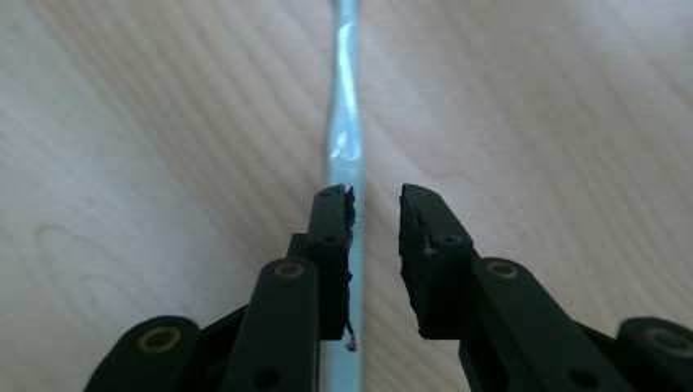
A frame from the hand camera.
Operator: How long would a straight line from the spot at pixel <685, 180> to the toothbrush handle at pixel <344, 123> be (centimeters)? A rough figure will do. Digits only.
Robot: 14
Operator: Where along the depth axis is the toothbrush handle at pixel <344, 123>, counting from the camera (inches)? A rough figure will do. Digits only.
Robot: 5
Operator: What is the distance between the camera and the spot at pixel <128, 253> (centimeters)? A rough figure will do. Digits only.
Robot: 12
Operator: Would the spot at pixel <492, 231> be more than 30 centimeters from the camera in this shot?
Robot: no
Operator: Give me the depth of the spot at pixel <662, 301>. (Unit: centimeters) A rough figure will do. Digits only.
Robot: 15
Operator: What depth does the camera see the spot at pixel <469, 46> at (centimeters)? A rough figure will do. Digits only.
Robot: 12
